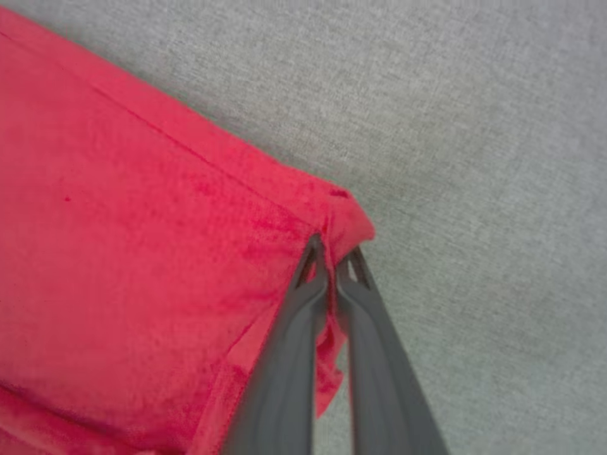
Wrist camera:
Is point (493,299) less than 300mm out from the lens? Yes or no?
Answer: yes
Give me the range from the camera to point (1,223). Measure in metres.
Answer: 0.145m
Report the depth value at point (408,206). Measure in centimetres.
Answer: 13.3cm
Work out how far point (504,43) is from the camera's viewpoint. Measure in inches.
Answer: 5.0in
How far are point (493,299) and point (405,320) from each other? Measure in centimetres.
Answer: 4.2cm
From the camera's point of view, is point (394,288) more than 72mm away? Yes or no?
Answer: yes
